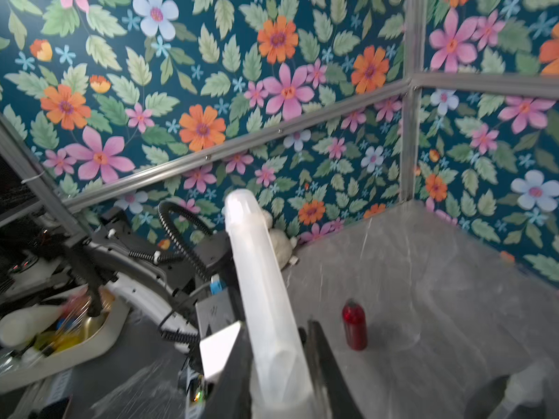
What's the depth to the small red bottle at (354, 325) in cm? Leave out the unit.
48.4
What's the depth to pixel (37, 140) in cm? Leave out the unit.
51.2
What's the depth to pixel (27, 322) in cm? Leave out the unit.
63.6
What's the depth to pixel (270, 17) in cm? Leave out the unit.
54.6
